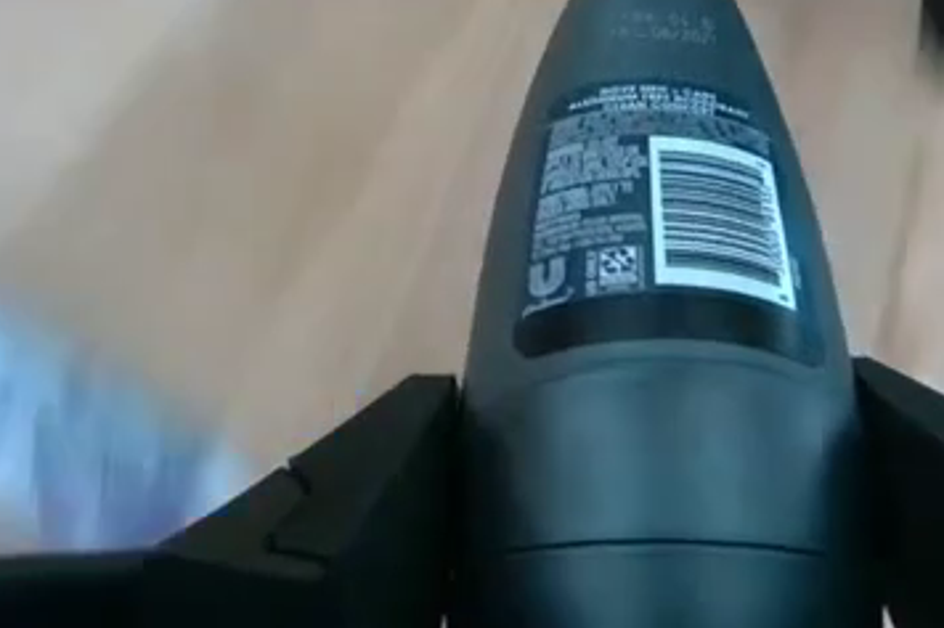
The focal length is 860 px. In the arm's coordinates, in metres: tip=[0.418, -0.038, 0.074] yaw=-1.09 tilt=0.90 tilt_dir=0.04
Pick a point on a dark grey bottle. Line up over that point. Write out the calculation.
Dark grey bottle: at (664, 271)
Where the gripper would land: (654, 390)
Error right in the picture ≈ -0.013 m
Error up in the picture ≈ 0.005 m
Picture right, in the arm's axes = (cos(yaw), sin(yaw)) = (cos(-1.09), sin(-1.09)) = (0.462, -0.887)
Picture up, in the arm's axes = (-sin(yaw), cos(yaw)) = (0.887, 0.462)
Move = error right · picture right + error up · picture up = -0.013 · (0.462, -0.887) + 0.005 · (0.887, 0.462) = (-0.002, 0.014) m
Target = tip + move = (0.418, -0.038) + (-0.002, 0.014) = (0.416, -0.024) m
Distance to move = √((-0.002)² + 0.014²) = 0.014 m
Lined up already (within 0.02 m)? 0.014 < 0.02, so yes
